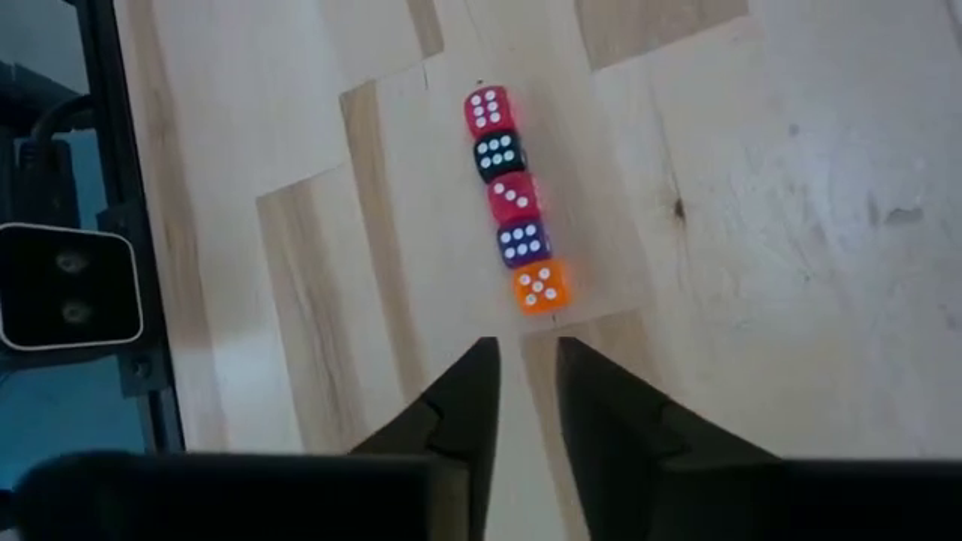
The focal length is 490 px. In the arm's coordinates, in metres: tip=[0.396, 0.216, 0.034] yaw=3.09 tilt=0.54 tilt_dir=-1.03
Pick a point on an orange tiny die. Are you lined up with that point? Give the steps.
Orange tiny die: pixel (538, 284)
Going straight down, the gripper lands at: (565, 345)
Offset right in the picture ≈ -0.005 m
Offset up in the picture ≈ 0.018 m
Picture right, in the arm's axes = (cos(yaw), sin(yaw)) = (cos(3.09), sin(3.09)) = (-0.999, 0.052)
Picture up, in the arm's axes = (-sin(yaw), cos(yaw)) = (-0.052, -0.999)
Move = offset right · picture right + offset up · picture up = -0.005 · (-0.999, 0.052) + 0.018 · (-0.052, -0.999) = (0.004, -0.018) m
Target = tip + move = (0.396, 0.216) + (0.004, -0.018) = (0.400, 0.198) m
Distance to move = √(0.004² + (-0.018)²) = 0.018 m
Lined up (within 0.02 m)? 0.018 < 0.02, so yes
